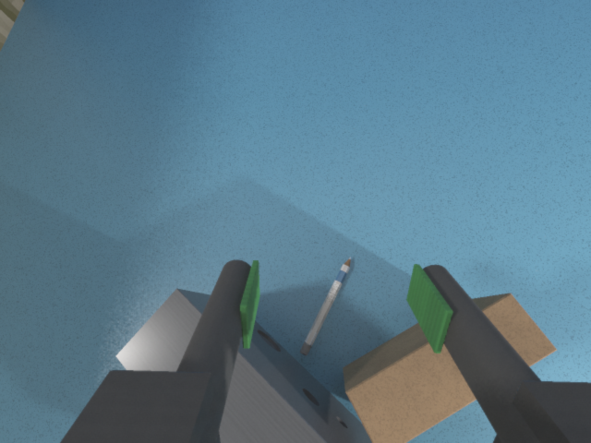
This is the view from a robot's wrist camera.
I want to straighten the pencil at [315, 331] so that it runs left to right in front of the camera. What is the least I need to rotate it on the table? around 61°
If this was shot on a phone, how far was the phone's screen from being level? around 20°
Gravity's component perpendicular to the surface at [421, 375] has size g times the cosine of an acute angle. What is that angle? around 0°
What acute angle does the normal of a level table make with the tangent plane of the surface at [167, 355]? around 90°
